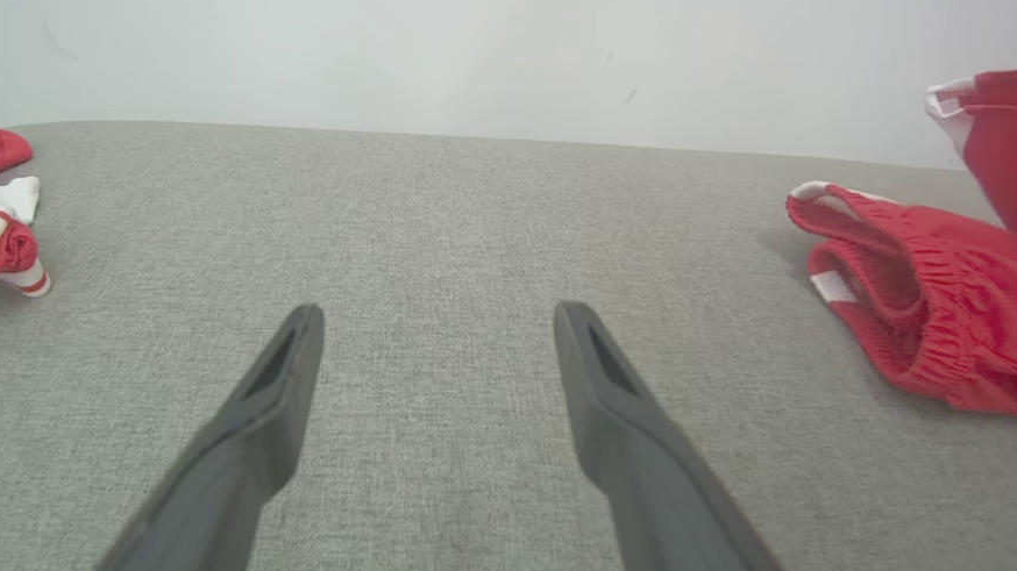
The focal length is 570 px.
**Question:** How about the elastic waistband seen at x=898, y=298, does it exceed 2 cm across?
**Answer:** Yes

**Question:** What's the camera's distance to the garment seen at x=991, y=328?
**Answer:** Maybe 21.2 cm.

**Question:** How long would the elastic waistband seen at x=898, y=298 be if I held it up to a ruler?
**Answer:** Best guess, 10.9 cm.

